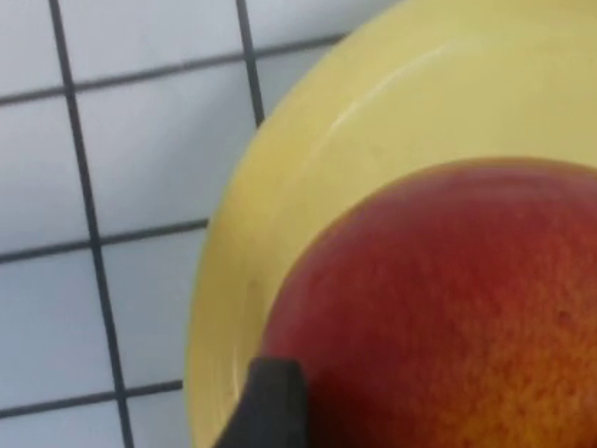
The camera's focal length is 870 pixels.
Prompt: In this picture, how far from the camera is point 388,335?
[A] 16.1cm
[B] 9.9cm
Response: [B] 9.9cm

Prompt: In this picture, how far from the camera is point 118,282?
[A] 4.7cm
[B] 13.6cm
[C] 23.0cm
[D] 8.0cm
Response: [C] 23.0cm

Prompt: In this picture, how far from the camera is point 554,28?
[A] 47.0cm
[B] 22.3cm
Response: [B] 22.3cm

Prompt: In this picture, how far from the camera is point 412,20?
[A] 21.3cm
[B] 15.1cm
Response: [A] 21.3cm

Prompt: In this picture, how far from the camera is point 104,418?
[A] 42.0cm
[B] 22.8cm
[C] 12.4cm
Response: [B] 22.8cm

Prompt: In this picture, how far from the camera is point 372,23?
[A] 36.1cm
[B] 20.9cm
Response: [B] 20.9cm

